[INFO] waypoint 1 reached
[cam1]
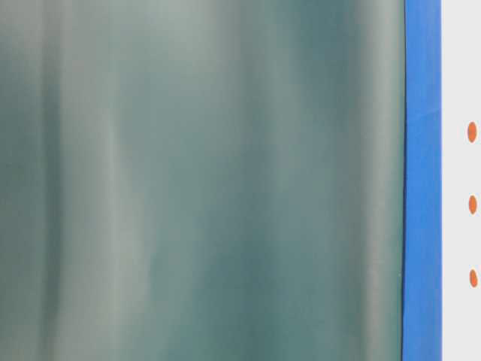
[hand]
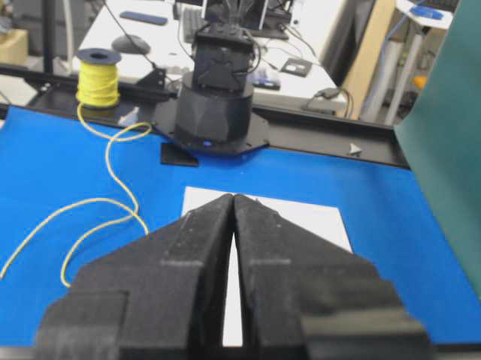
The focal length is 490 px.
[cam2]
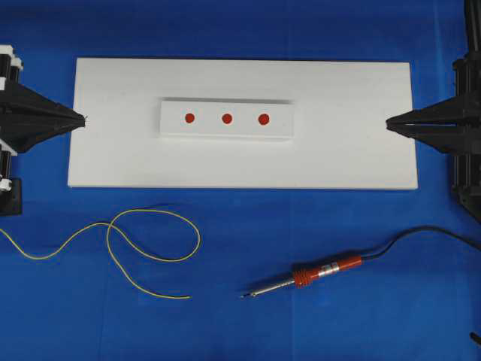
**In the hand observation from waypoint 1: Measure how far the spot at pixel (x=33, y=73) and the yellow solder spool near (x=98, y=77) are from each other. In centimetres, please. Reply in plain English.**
It's about 15.7 centimeters.

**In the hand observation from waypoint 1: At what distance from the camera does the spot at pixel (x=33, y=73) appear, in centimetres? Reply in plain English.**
84.2 centimeters or so.

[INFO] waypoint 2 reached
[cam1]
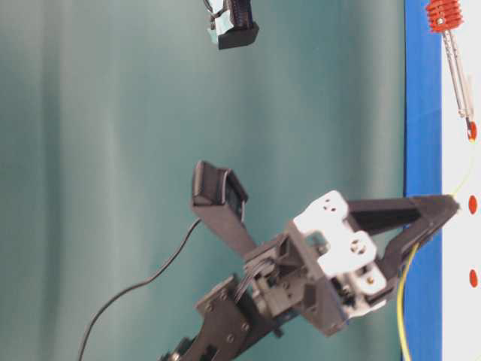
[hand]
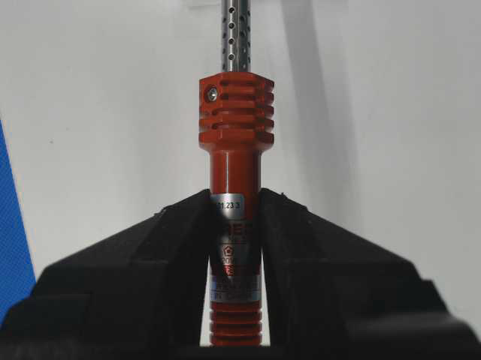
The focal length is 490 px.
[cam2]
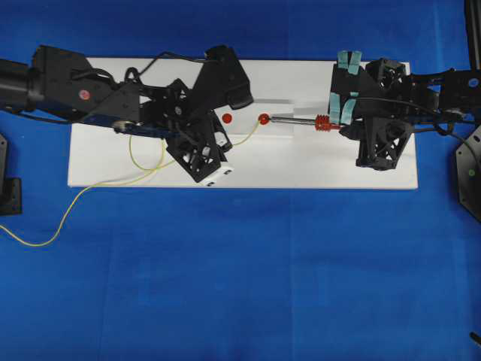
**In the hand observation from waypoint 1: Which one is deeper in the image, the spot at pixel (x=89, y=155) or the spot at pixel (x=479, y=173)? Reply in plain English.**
That's the spot at pixel (x=89, y=155).

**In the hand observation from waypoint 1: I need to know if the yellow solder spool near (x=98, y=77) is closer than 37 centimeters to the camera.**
no

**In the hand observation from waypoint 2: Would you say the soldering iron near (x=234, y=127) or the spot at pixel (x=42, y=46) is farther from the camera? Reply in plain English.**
The spot at pixel (x=42, y=46), by depth.

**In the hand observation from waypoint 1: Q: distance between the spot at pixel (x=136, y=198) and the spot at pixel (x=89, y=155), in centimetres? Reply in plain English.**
It comes to 11.8 centimeters.

